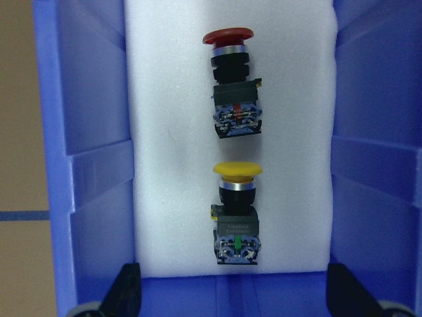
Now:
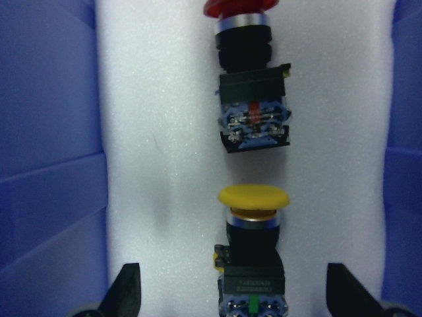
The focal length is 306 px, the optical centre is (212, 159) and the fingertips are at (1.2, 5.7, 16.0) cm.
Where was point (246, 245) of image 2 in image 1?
[232, 201]
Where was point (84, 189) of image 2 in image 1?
[119, 165]
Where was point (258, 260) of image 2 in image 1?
[240, 212]
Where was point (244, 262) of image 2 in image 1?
[231, 213]
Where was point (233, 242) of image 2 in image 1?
[223, 199]
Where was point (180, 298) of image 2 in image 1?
[186, 244]
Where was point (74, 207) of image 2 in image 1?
[111, 178]
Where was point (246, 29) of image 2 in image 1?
[231, 55]
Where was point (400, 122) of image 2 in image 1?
[341, 118]
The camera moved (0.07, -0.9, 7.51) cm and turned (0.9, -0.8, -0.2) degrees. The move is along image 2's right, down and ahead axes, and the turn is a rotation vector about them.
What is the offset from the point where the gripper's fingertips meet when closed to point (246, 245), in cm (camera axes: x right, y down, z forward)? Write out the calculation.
Same point in image 1: (232, 201)
Lens distortion: small
With the camera's turn undone = (232, 201) rotated by (-0.9, 0.8, 0.2) degrees = (236, 206)
Disparity in y = 206 - 245 = -39 px
Pixels from centre = 206 - 159 = 47 px
Depth = (focal length · move down - pixels from centre · move ahead) / disparity = (306 · (-0.9) - 47 · 7.51) / (-39) = (-275.4 - 352.97) / (-39) = -628.37 / (-39) = 16.1 cm
Right of the camera = (x - centre x) · depth / focal length = (246 - 212) · 16.1 / 306 = 1.8 cm
Down from the camera = (y - centre y) · depth / focal length = (245 - 159) · 16.1 / 306 = 4.5 cm
From the fingertips = (right, down, depth) - fingertips = (1.8, 4.5, 16.1) - (1.2, 5.7, 16.0) = (0.6, -1.2, 0.1) cm
Would closing now pinch that exact spot? maybe
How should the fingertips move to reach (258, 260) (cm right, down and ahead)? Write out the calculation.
Same point in image 1: (240, 212)
Lens distortion: small
With the camera's turn undone = (240, 212) rotated by (-0.9, 0.8, 0.2) degrees = (244, 217)
Disparity in y = 217 - 260 = -43 px
Pixels from centre = 217 - 159 = 58 px
Depth = (focal length · move down - pixels from centre · move ahead) / disparity = (306 · (-0.9) - 58 · 7.51) / (-43) = (-275.4 - 435.58) / (-43) = -710.98 / (-43) = 16.5 cm
Right of the camera = (x - centre x) · depth / focal length = (258 - 212) · 16.5 / 306 = 2.5 cm
Down from the camera = (y - centre y) · depth / focal length = (260 - 159) · 16.5 / 306 = 5.4 cm
From the fingertips = (right, down, depth) - fingertips = (2.5, 5.4, 16.5) - (1.2, 5.7, 16.0) = (1.3, -0.3, 0.5) cm
Would closing now pinch that exact spot? maybe
